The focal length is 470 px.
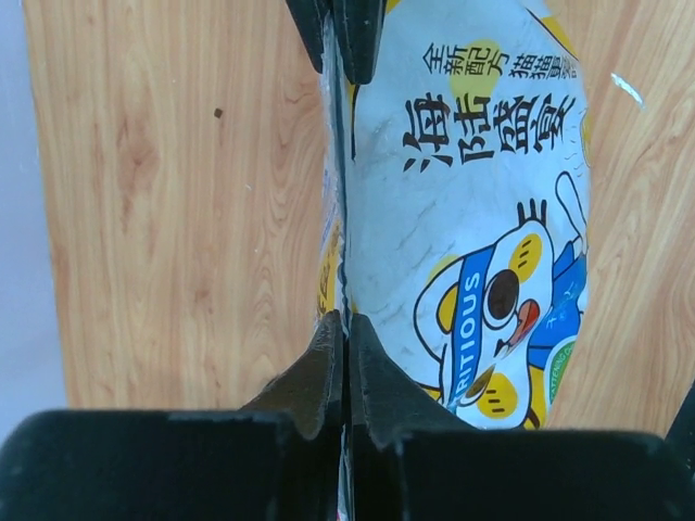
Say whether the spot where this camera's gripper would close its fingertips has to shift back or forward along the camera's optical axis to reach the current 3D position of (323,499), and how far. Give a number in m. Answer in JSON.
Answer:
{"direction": "back", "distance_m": 0.091}

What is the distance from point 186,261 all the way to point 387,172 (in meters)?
0.42

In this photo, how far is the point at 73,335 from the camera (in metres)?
0.64

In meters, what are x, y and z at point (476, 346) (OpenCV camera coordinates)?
(0.054, 0.036, 0.195)

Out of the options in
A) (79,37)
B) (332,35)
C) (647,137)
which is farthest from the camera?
(79,37)

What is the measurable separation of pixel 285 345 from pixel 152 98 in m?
0.29

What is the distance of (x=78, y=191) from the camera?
55.4 cm

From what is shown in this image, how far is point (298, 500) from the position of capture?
40mm

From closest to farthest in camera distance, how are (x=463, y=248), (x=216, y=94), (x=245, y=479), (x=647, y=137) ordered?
(x=245, y=479), (x=463, y=248), (x=647, y=137), (x=216, y=94)

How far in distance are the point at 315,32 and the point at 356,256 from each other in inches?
2.63

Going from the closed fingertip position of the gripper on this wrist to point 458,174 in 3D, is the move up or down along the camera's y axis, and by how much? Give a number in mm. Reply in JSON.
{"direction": "up", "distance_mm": 49}

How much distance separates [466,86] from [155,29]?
0.40 meters

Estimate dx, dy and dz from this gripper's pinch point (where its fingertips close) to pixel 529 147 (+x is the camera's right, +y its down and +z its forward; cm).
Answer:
(7.3, -6.4, 3.8)

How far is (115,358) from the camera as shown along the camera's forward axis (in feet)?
2.03

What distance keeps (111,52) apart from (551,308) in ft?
1.58

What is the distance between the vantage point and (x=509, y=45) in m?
0.17

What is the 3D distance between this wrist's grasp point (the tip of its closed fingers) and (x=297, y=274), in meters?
0.32

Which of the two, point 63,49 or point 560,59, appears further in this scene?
point 63,49

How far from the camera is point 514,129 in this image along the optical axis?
0.18m

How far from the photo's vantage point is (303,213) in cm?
44.5

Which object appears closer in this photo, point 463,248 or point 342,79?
point 342,79

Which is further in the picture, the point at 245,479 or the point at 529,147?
the point at 529,147

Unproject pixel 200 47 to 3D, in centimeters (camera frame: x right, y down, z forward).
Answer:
(-13.6, -19.8, 43.6)

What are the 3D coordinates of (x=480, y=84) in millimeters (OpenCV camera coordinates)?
(46, -62, 163)

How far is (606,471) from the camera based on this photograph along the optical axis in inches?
1.25

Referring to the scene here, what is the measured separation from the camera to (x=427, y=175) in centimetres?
15.4

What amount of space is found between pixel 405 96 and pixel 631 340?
0.33 meters
